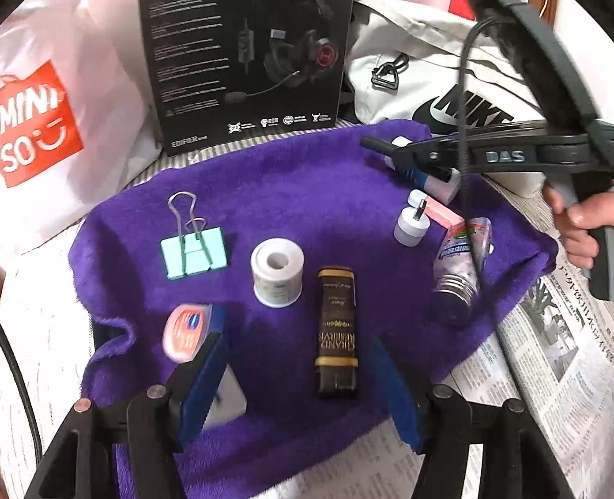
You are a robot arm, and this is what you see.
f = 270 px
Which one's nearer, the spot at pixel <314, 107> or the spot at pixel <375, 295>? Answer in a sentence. The spot at pixel <314, 107> and the spot at pixel <375, 295> differ in depth, and the closer of them is the spot at pixel <375, 295>.
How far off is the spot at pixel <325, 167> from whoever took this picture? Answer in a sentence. The spot at pixel <325, 167> has a depth from the camera of 247 mm.
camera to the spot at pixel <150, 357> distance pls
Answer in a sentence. The photo places the spot at pixel <150, 357> at a depth of 131 mm.
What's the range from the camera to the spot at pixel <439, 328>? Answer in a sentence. The depth of the spot at pixel <439, 328> is 156 mm.
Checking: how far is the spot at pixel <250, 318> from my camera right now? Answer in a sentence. The range from the camera to the spot at pixel <250, 318> is 155 mm.
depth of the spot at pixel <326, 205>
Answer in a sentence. The depth of the spot at pixel <326, 205> is 220 mm.
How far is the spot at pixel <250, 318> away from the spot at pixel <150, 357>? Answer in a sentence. The real-world distance between the spot at pixel <250, 318> and the spot at pixel <150, 357> is approximately 67 mm.
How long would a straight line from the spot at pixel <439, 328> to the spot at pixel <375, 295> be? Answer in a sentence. distance from the spot at pixel <439, 328> to the spot at pixel <375, 295> is roughly 49 mm
